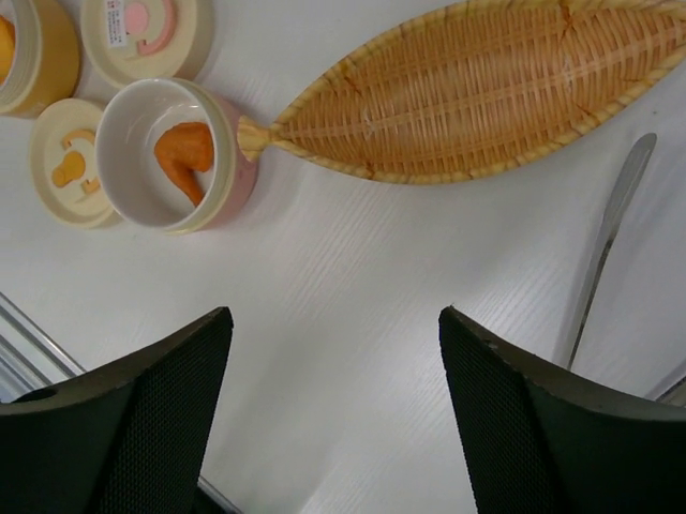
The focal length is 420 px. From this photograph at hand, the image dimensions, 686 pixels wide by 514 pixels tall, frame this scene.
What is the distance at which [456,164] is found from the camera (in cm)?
27.7

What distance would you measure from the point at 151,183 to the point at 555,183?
311mm

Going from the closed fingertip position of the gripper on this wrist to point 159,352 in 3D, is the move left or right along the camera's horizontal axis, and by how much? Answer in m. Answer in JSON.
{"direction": "left", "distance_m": 0.040}

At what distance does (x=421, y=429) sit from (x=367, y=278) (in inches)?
5.00

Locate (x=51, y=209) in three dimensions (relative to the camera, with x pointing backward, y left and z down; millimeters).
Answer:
(-387, 271, -48)

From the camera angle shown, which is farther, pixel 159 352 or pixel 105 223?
pixel 105 223

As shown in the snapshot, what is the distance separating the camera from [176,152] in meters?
0.320

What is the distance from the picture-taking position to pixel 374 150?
0.296 metres

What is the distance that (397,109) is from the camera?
29.7 centimetres

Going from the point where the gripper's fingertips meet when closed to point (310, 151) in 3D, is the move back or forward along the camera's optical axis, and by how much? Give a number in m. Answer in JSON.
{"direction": "forward", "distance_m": 0.133}

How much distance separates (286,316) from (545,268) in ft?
0.658

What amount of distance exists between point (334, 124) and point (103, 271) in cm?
26.9

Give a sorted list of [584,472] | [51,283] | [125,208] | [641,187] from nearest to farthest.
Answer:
[584,472], [641,187], [125,208], [51,283]

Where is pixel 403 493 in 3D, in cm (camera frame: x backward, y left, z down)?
(-34.1, -5.0, 19.0)

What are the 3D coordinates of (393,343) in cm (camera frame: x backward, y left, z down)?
(-32.6, -4.0, 6.4)

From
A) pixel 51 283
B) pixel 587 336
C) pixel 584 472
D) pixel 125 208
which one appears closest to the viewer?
pixel 584 472

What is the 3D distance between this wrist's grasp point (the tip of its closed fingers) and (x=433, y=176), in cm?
15.8

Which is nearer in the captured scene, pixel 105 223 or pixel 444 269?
pixel 444 269

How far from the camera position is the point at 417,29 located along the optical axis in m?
0.266

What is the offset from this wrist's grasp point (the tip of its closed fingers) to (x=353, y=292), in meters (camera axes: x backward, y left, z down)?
(-0.182, -0.012, 0.005)

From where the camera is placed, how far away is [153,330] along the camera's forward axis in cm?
39.3

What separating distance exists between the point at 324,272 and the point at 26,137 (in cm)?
33.1

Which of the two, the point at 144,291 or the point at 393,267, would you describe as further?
the point at 144,291

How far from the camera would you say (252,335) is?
1.189 ft

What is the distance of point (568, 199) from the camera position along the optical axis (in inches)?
10.96

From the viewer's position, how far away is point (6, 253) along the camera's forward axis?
1.430ft

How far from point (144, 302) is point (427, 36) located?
0.327m
